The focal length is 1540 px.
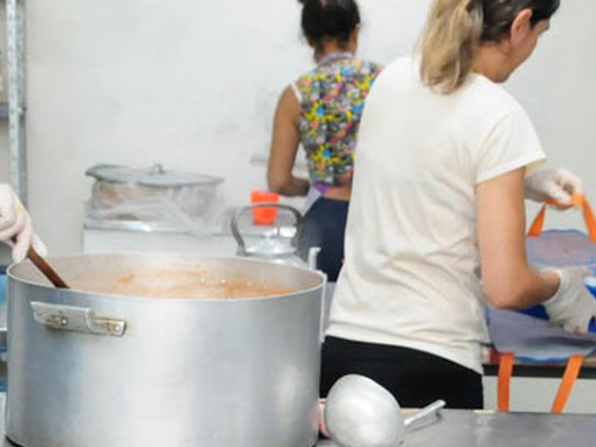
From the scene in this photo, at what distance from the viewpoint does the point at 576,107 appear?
5253 mm

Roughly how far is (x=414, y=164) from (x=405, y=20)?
2.75 m

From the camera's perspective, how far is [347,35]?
4.43 meters

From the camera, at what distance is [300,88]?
4349 millimetres

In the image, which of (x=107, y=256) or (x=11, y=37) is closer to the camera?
(x=107, y=256)

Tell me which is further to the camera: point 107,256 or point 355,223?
point 355,223

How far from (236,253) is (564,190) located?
1.90 meters

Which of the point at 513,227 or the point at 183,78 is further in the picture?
the point at 183,78

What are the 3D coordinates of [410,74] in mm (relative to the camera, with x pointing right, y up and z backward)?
(180, 242, -2540)

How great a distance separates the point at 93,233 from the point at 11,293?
2.74m

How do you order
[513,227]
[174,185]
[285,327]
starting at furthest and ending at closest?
[174,185] > [513,227] > [285,327]

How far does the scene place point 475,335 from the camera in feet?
8.49

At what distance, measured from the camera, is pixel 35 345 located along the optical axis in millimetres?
1874

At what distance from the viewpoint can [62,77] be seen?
5.13 metres

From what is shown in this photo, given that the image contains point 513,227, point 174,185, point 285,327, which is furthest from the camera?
point 174,185

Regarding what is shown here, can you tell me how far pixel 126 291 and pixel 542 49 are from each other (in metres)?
3.28

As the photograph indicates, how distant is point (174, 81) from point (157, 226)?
675mm

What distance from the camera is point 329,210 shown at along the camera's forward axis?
14.1 feet

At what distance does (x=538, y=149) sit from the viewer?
7.91 ft

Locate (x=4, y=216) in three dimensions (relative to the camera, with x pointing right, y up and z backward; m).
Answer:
(-0.36, 0.01, -1.87)

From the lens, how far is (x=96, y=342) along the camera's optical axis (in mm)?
1813

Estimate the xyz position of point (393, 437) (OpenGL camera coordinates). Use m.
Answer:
(0.12, -0.28, -2.02)

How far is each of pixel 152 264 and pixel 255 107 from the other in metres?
3.00
